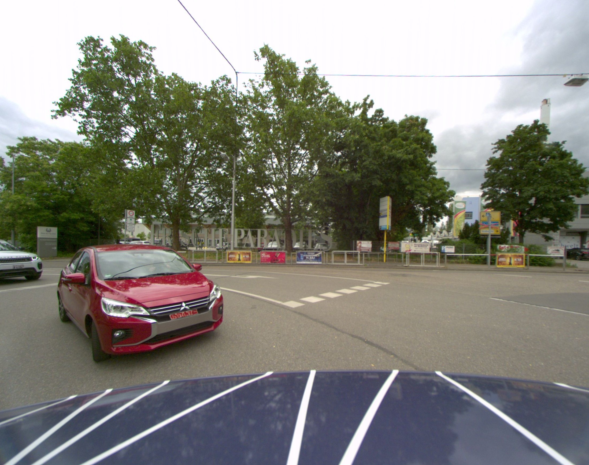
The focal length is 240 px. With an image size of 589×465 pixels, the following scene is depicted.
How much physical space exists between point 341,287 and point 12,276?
11.3 meters

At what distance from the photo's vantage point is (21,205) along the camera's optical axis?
82.0 ft

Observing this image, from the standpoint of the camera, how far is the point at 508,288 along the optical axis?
8.13 m

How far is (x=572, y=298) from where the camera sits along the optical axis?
6.53 meters

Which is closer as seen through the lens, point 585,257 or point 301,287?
point 301,287

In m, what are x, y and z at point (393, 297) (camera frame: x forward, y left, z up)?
(6.75, -2.91, -1.90)

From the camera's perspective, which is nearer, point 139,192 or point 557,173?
point 557,173

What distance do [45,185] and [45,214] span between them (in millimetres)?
2908

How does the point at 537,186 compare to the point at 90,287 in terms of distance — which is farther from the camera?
the point at 537,186

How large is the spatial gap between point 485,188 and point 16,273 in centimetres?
2944

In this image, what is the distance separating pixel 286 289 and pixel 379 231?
576 inches

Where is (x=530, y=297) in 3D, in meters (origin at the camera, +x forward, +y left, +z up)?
(6.73, -7.22, -1.98)

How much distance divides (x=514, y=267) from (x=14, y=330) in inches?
829

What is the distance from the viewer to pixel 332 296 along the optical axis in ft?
22.9

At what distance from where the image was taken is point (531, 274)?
41.1 feet

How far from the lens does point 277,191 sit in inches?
736

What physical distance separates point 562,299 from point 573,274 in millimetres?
11253

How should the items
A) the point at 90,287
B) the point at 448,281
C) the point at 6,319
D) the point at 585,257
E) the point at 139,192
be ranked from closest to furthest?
the point at 90,287, the point at 6,319, the point at 448,281, the point at 139,192, the point at 585,257

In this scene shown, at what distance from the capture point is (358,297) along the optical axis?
681 centimetres

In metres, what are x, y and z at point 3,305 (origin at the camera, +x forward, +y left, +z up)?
(6.84, 7.44, -1.91)

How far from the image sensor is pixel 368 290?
7939mm

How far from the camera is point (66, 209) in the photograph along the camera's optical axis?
30.6 m

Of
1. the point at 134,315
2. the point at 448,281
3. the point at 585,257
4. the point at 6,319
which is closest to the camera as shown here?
the point at 134,315
